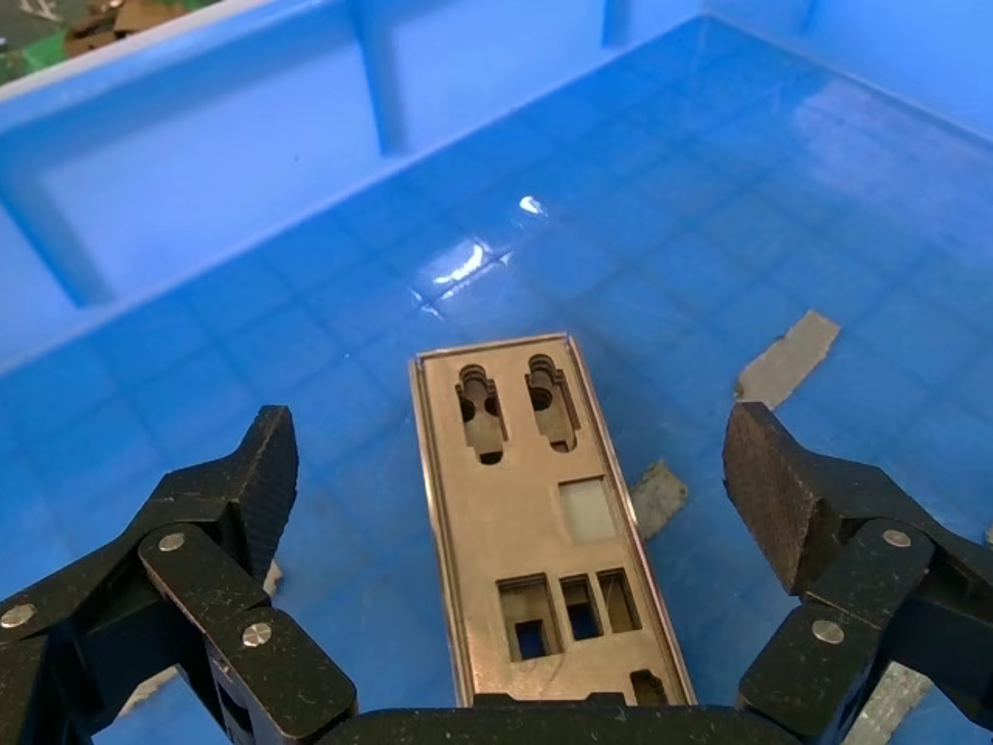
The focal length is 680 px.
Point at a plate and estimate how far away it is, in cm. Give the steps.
Location: (531, 512)
Edges: (436, 545), (633, 516)
Size in pixels = sqrt((633 - 436)^2 + (545 - 516)^2) = 199 px
Actual size: about 4.6 cm
Depth = focal length * actual size / size in pixels = 680 * 4.6 / 199 = 15.7 cm
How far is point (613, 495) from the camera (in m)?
0.160
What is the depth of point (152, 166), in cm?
19.8
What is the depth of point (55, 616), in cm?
9.0
